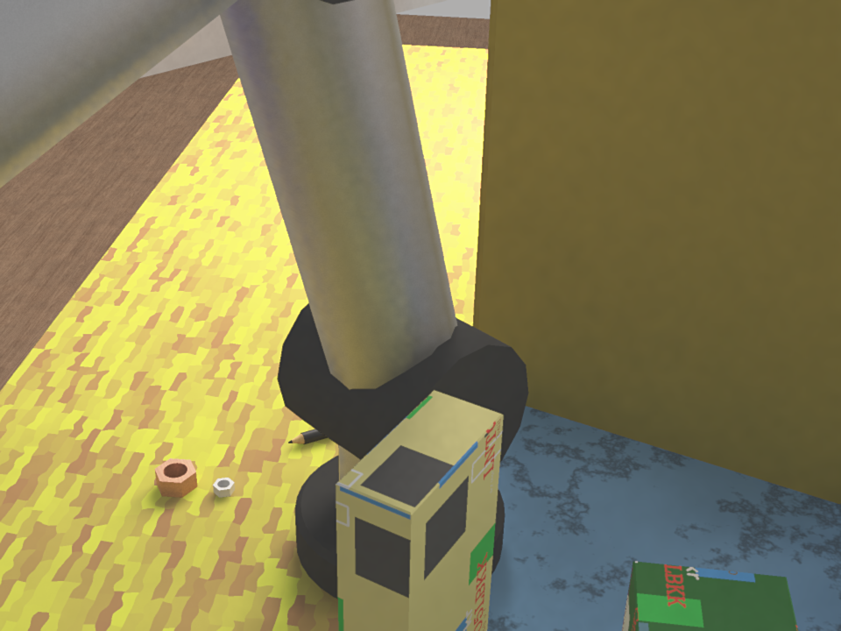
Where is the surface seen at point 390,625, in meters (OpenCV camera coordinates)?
(-0.014, 0.144, 0.518)

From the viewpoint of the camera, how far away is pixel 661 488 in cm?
79.6

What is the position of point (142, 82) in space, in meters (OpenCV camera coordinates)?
(-1.083, -0.905, 4.327)

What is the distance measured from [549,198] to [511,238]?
0.047 m

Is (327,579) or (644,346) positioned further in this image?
(644,346)

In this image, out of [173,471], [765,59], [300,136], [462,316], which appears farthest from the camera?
[462,316]

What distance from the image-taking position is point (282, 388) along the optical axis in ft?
2.236

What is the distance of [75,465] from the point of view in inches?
31.59

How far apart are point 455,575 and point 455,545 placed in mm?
21

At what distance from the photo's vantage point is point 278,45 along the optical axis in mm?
485

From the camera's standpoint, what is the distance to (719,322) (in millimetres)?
767

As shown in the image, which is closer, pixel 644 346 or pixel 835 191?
pixel 835 191

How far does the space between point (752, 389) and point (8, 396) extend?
56.6 centimetres

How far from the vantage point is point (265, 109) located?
51.4 cm

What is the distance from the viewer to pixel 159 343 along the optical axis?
948 millimetres

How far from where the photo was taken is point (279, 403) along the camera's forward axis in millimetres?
875

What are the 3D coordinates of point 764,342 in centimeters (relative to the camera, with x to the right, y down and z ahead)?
(23.4, 1.8, 75.7)

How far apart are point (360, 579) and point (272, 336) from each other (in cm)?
46.8

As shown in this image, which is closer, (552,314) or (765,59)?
(765,59)

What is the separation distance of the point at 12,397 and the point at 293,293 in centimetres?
26.8

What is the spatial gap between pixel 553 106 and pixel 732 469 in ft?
0.971

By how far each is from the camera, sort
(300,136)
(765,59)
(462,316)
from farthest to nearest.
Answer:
1. (462,316)
2. (765,59)
3. (300,136)

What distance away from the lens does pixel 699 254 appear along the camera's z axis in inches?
29.57
